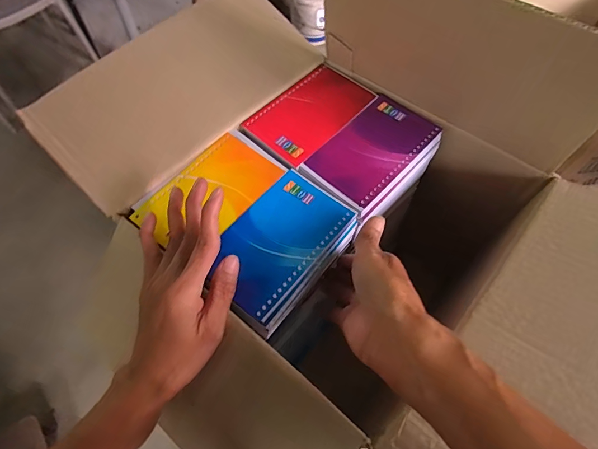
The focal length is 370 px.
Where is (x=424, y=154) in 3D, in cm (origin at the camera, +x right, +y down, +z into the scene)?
(13.1, -7.3, 38.9)

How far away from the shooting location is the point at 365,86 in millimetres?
429

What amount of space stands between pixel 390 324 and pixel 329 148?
212 millimetres

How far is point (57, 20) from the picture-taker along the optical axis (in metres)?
2.25

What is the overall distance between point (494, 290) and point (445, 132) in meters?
0.20

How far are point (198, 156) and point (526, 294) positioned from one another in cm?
31.9

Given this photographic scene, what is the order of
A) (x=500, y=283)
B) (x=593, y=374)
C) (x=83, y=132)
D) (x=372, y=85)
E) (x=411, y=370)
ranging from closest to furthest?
(x=411, y=370)
(x=593, y=374)
(x=500, y=283)
(x=83, y=132)
(x=372, y=85)

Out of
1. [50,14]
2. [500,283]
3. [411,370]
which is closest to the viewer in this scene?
[411,370]

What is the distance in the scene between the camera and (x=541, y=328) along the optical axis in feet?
0.91

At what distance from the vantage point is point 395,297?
237mm

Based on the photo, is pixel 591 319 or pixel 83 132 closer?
pixel 591 319

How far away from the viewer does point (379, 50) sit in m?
0.41

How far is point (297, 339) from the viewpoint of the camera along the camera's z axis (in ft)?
1.68

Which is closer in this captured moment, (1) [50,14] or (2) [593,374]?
(2) [593,374]

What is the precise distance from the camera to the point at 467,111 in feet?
1.30

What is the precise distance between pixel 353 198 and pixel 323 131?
0.289 ft

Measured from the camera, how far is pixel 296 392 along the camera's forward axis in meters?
0.27

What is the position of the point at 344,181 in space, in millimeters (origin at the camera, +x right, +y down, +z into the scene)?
(45, -43, 365)

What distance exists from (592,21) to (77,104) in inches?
32.69

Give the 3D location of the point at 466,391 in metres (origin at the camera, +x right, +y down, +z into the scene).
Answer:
(0.091, 0.091, 0.203)

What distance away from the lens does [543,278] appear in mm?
299

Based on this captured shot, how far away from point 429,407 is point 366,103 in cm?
31.2

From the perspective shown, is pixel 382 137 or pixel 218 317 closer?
pixel 218 317
